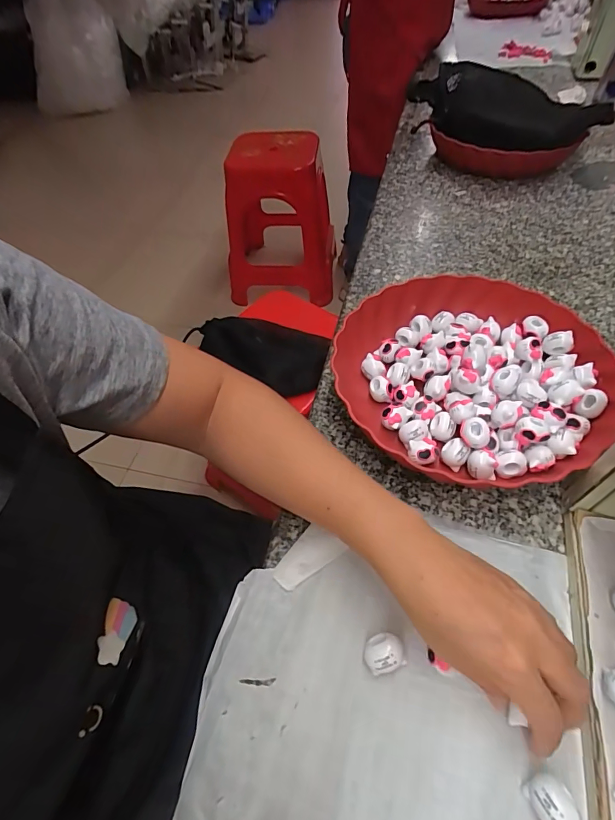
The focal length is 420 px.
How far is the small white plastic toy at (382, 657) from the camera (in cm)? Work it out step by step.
Opposite edges: (384, 632), (384, 674)
Physical span ≈ 2.7 cm
Apparent span = 674 − 632 = 42 px
Depth = focal length × physical span / apparent span = 420 × 2.7 / 42 = 27.0 cm
